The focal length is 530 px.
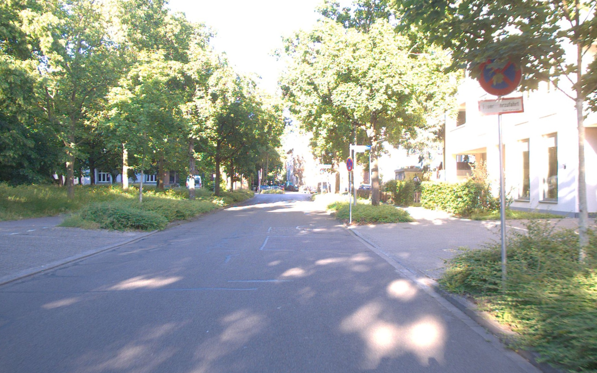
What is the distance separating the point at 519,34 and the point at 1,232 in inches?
581

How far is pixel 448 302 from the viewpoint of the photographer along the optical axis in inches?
282

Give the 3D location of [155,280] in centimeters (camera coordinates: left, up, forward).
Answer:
(240, -150, 891)

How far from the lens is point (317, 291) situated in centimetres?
775

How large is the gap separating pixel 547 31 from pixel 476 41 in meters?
1.93

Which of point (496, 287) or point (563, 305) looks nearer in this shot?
point (563, 305)

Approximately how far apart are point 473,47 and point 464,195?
16792 millimetres

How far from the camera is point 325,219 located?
25444 mm

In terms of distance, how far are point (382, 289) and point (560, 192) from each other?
1815cm

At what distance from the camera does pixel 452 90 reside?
25.3 m

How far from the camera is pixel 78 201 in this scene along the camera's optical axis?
1012 inches

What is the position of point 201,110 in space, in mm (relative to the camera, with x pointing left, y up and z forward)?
(5759, 4302, 31424)

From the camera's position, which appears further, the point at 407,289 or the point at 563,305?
the point at 407,289

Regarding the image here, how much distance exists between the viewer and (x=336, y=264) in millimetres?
10536

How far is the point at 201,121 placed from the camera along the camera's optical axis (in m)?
34.4

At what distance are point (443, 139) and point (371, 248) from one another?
1400 inches

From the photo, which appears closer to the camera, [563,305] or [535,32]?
[563,305]

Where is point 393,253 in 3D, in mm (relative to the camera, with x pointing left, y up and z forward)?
(-2205, -1494, 12280)

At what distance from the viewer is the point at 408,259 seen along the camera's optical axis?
11261mm

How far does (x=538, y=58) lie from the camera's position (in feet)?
20.7

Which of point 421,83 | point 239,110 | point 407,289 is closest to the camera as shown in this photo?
point 407,289

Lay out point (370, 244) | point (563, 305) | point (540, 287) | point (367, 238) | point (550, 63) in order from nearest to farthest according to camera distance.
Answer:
point (563, 305) < point (540, 287) < point (550, 63) < point (370, 244) < point (367, 238)

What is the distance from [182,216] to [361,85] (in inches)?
389
